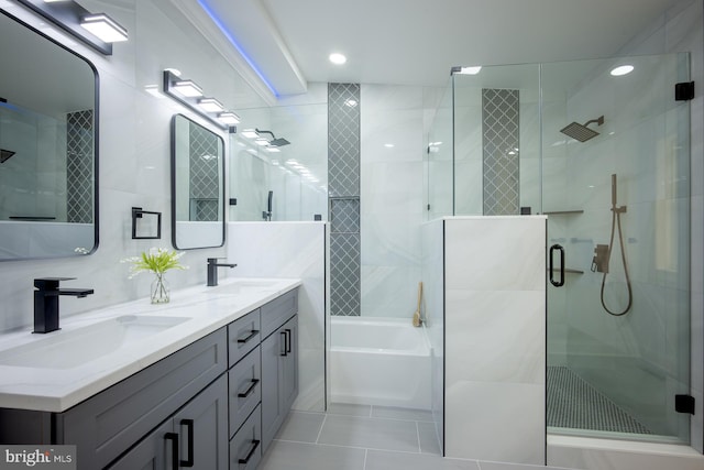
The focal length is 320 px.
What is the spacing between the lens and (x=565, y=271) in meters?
1.86

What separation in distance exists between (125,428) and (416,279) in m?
2.72

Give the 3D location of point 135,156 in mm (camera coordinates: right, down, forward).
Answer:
(-1098, -397, 1608)

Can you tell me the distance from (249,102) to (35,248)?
2.09 m

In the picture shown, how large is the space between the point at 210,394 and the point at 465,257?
1423mm

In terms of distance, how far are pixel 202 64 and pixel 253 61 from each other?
0.60 metres

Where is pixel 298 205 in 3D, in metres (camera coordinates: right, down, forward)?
(-0.42, -0.24, 2.52)

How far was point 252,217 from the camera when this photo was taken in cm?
252

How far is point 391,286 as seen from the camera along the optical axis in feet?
10.7

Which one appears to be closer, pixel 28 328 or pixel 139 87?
pixel 28 328

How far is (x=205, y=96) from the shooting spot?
2146mm

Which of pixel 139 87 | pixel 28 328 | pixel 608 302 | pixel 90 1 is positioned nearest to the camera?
pixel 28 328

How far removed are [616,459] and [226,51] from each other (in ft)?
11.7

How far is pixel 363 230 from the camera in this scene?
3287mm

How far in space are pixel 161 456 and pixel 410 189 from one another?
2.83 meters

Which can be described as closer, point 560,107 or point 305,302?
point 560,107

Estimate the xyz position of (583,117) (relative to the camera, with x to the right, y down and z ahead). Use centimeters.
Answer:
(137, -70, 188)

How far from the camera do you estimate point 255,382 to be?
156 cm

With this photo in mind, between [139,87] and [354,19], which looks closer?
[139,87]

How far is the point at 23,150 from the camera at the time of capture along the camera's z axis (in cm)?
109

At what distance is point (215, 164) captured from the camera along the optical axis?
2.35 metres

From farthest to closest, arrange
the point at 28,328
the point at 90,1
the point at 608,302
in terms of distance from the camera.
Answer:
the point at 608,302, the point at 90,1, the point at 28,328

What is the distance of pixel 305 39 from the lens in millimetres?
2510
